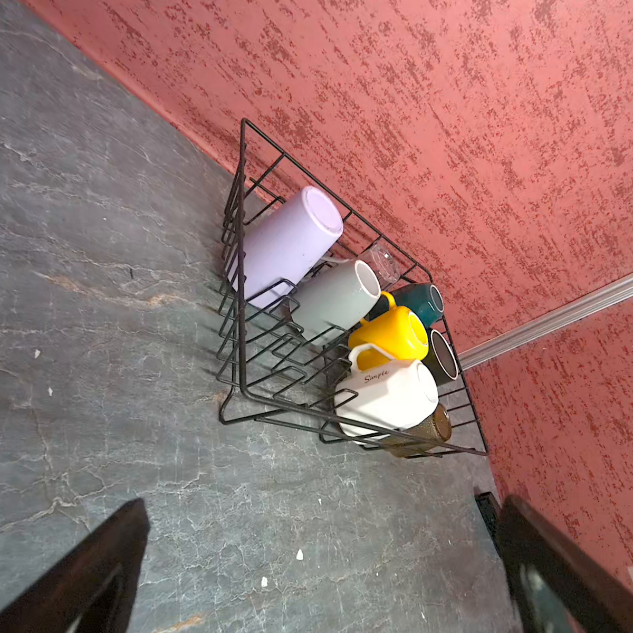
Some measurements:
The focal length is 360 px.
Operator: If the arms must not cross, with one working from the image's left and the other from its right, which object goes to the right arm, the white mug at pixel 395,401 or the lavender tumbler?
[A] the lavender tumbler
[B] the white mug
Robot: [B] the white mug
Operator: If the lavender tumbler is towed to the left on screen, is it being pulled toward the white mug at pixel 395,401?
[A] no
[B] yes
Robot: [A] no
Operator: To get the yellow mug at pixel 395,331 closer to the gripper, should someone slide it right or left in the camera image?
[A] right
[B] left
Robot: [B] left
